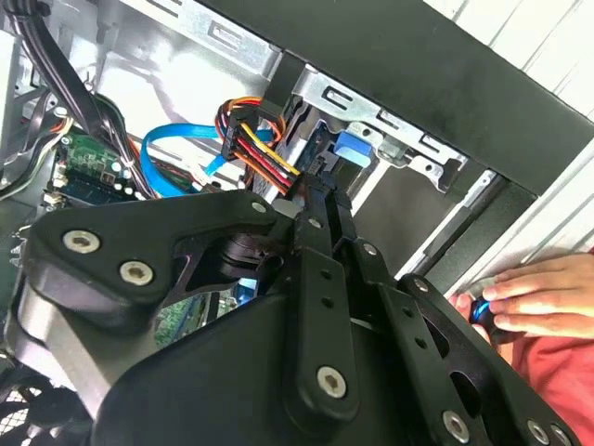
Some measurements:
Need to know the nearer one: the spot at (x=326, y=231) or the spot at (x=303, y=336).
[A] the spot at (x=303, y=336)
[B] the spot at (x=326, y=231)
A
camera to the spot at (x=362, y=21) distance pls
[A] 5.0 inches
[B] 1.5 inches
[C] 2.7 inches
A
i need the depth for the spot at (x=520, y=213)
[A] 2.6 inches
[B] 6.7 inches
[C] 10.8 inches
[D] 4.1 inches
B
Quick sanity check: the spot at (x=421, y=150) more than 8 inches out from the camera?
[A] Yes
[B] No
B
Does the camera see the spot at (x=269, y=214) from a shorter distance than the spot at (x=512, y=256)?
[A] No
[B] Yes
B
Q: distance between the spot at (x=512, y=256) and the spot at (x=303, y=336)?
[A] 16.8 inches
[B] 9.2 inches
A
